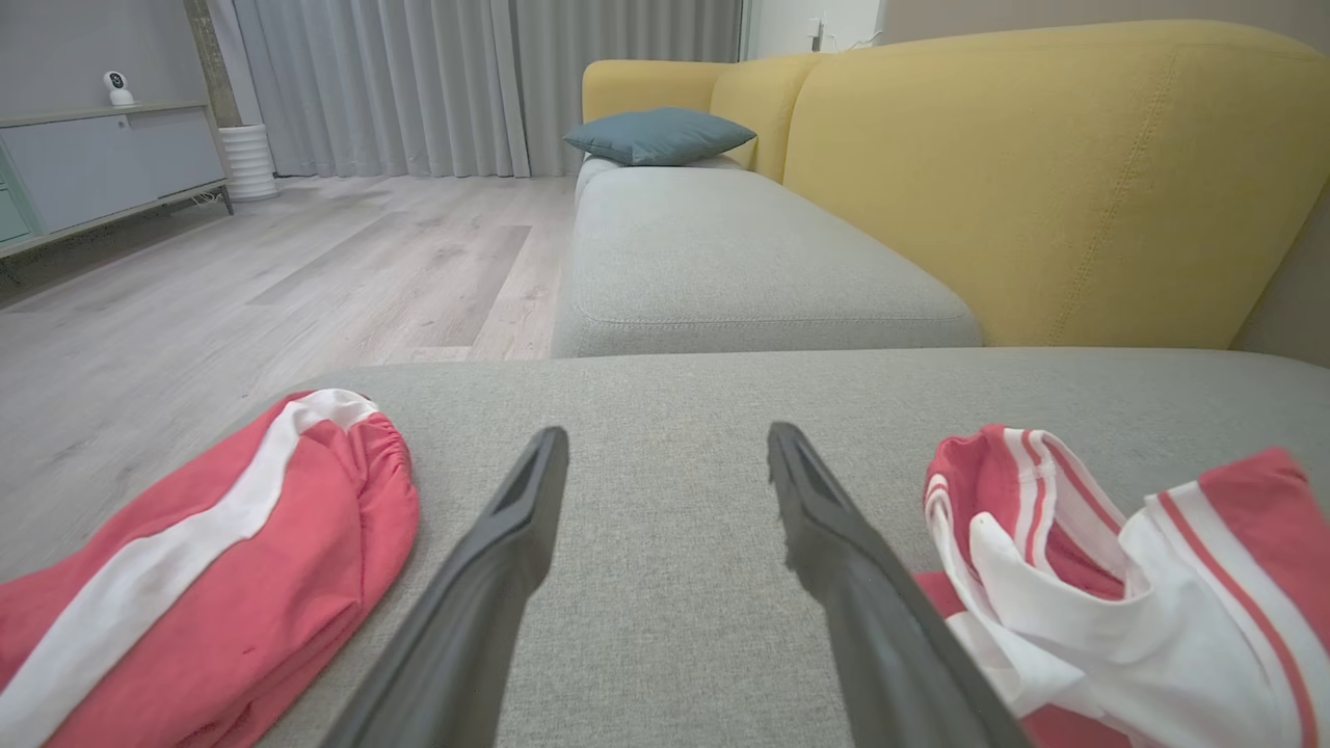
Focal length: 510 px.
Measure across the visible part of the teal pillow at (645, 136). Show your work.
Real size ≈ 65.0 cm
Endpoints: (565, 136), (754, 136)
Apparent size = 754 - 565 = 189 px
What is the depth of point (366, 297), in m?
1.514
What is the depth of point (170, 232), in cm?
211.8
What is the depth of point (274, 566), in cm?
19.5
